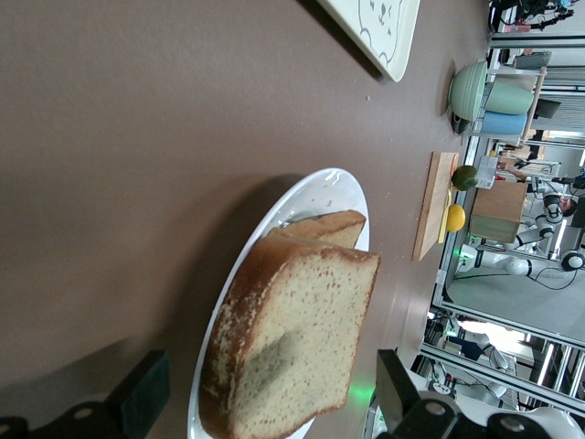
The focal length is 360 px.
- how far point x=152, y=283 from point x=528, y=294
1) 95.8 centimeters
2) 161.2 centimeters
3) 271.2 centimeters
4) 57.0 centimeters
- 3)
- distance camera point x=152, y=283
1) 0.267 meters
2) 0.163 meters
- 2)
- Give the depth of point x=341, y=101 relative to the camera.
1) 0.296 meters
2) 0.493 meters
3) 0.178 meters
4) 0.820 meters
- 1)
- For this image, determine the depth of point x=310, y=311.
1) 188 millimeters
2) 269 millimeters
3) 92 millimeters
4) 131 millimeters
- 1)
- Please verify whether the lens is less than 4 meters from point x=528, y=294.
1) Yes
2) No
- 1)
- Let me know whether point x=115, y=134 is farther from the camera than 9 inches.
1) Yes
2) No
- 2)
